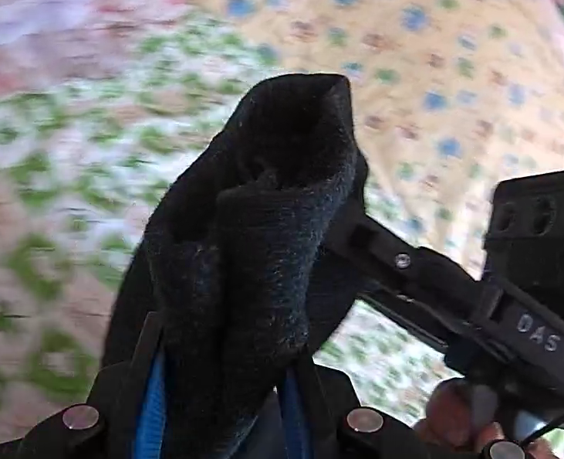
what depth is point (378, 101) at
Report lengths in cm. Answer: 66.2 cm
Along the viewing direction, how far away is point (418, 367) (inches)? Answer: 25.8 in
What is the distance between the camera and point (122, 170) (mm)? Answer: 361 mm
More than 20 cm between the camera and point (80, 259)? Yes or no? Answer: Yes
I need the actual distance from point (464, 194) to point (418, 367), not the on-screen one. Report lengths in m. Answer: 0.283 m
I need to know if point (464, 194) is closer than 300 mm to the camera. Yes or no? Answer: No
